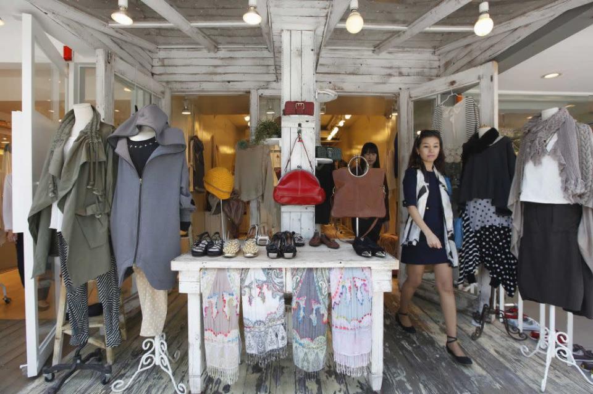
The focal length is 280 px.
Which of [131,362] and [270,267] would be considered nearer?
[270,267]

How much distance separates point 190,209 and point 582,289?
9.06 feet

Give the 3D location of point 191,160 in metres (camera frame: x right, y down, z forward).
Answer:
(-1.66, -0.58, 4.48)

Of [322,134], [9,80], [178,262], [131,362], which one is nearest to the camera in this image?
[178,262]

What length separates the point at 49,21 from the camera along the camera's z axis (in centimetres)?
247

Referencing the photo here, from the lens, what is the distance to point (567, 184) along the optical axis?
1878 mm

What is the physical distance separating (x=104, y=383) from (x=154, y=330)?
0.50 meters

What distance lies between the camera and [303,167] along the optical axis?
2555 millimetres

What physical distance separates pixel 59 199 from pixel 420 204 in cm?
264

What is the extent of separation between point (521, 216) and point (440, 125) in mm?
1432

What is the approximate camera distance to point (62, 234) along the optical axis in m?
1.91

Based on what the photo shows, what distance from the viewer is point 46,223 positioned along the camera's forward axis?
204 centimetres

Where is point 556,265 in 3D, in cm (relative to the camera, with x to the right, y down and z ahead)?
(181, 48, 198)

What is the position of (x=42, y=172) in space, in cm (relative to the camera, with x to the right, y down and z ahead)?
(-179, -17, 200)

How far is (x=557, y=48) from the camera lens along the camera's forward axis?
10.1 ft

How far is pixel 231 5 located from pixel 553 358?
4.26m

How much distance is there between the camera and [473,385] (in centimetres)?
198

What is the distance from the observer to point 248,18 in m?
2.26

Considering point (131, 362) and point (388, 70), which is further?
point (388, 70)

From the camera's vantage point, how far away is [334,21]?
2566 millimetres

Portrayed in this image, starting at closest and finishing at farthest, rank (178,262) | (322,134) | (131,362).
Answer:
(178,262), (131,362), (322,134)

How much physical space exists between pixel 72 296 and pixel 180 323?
111 centimetres

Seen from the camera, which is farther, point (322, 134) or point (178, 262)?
point (322, 134)
